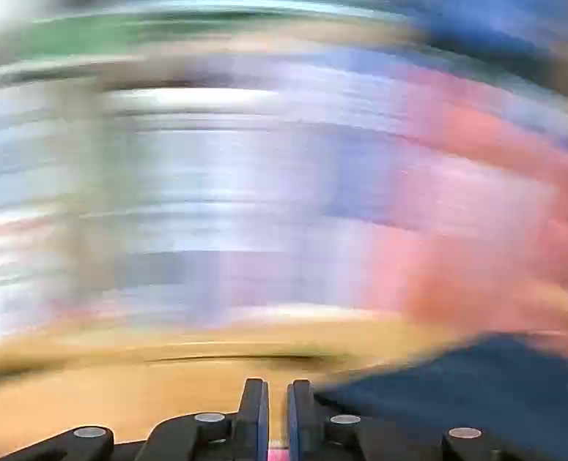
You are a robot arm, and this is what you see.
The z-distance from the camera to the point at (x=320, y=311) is 41.9 centimetres.
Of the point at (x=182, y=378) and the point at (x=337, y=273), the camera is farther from the point at (x=337, y=273).
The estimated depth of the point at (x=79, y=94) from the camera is 40.1 centimetres.
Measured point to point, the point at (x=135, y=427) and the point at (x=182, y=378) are 5.2 centimetres apart.
